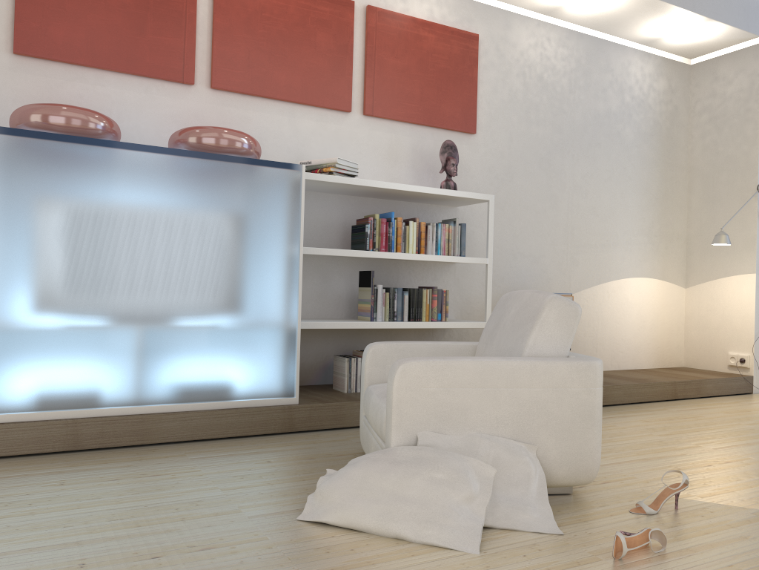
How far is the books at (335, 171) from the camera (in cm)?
439.6
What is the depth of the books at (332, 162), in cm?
441.0
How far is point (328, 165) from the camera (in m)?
4.397
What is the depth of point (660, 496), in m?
2.560
